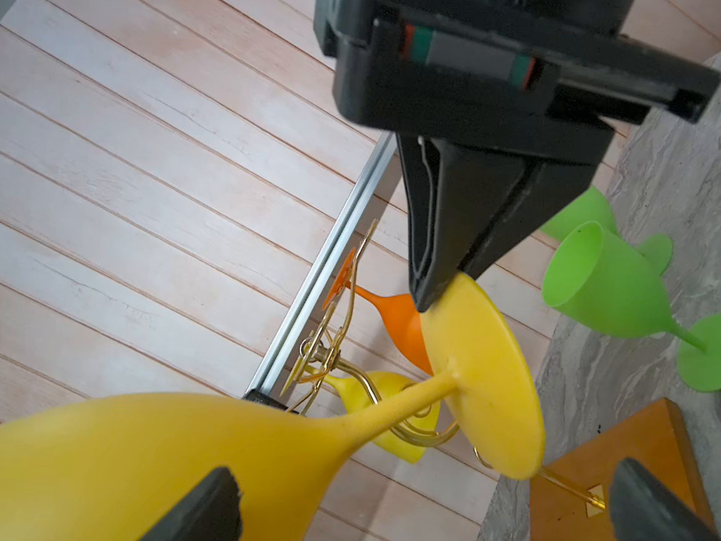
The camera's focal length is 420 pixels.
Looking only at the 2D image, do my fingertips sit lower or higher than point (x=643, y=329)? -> The fingertips are lower in the 2D image.
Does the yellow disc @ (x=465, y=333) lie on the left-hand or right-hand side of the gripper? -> The answer is right.
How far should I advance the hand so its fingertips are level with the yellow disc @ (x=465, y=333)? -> Something like 2 inches.
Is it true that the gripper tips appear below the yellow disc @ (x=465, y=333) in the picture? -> Yes.
